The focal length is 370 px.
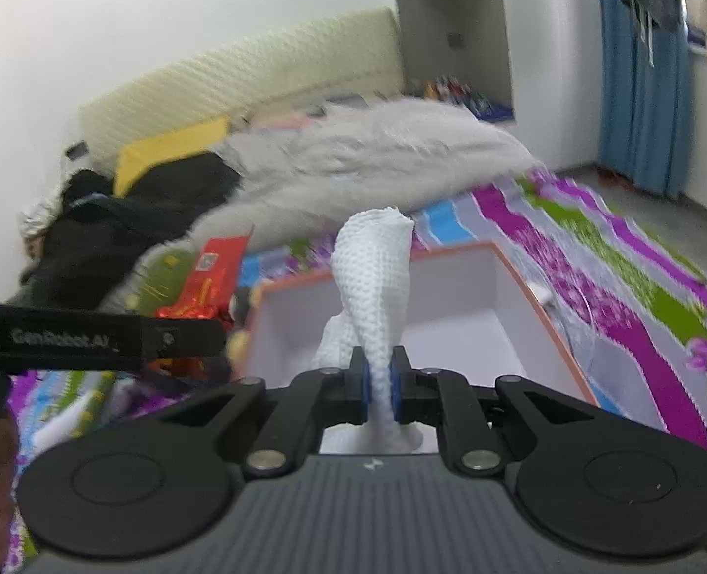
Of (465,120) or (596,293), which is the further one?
(465,120)

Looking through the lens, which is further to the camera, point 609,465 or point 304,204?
point 304,204

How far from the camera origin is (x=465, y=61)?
5.767 ft

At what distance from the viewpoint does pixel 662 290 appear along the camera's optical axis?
1.382 ft

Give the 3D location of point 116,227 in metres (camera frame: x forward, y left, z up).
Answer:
(0.656, 0.508, 0.119)

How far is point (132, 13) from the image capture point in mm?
1282

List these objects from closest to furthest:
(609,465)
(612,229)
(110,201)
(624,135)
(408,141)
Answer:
(609,465), (612,229), (110,201), (408,141), (624,135)

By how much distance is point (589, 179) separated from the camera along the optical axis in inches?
73.36

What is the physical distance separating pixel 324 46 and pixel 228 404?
1.971 metres

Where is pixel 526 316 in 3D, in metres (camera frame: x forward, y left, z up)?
(0.363, -0.185, -0.033)

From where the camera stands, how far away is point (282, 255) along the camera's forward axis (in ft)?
2.267

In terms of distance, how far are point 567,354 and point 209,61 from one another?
196.3 centimetres

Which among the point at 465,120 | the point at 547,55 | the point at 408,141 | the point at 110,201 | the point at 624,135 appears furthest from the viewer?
the point at 624,135

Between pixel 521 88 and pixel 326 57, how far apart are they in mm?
1016

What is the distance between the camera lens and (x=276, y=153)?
3.501ft

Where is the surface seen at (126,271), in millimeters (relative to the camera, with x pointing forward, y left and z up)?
(662, 476, 26)

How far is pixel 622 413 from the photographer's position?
30.7 cm

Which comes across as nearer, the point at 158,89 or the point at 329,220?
the point at 329,220

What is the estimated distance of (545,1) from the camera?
1227 mm

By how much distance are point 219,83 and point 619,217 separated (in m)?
1.828

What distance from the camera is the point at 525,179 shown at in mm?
761

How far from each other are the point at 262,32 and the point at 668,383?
6.788 ft

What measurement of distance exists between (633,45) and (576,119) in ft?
2.038
